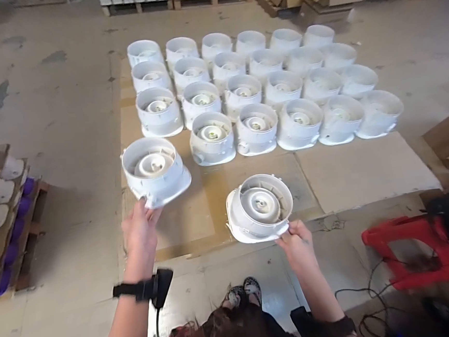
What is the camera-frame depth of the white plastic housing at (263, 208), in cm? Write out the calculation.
Edge pixels: (259, 174), (259, 242)
Real span across the view ≈ 15.7 cm
Span in the image = 242 - 174 = 68 px
Focal length ≈ 200 px
Distance from the camera = focal length * real span / span in the image = 200 * 15.7 / 68 = 46.2 cm
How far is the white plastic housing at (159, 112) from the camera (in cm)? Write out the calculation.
Edge pixels: (159, 87), (159, 137)
Real span across the view ≈ 16.1 cm
Span in the image = 137 - 87 = 50 px
Distance from the camera = focal length * real span / span in the image = 200 * 16.1 / 50 = 64.4 cm
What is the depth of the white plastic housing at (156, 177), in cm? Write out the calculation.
Edge pixels: (136, 140), (172, 200)
Real span across the view ≈ 16.6 cm
Span in the image = sqrt((172 - 136)^2 + (200 - 140)^2) = 70 px
Distance from the camera = focal length * real span / span in the image = 200 * 16.6 / 70 = 47.4 cm
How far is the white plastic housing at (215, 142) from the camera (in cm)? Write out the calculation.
Edge pixels: (212, 111), (212, 165)
Real span across the view ≈ 16.1 cm
Span in the image = 165 - 111 = 54 px
Distance from the camera = focal length * real span / span in the image = 200 * 16.1 / 54 = 59.6 cm
